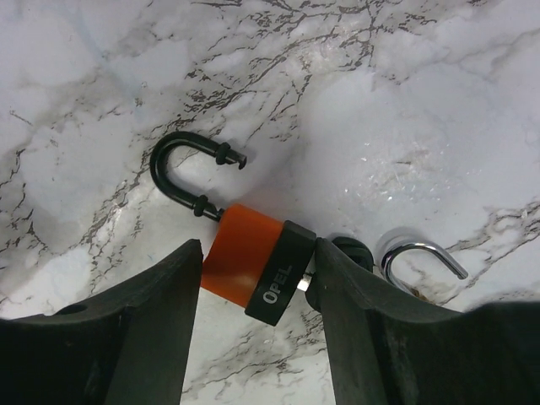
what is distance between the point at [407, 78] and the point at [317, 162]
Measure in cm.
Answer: 5.2cm
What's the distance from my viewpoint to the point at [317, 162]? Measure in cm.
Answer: 15.1cm
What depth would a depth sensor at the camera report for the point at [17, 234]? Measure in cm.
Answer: 16.8cm
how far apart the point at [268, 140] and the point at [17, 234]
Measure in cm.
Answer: 13.8cm
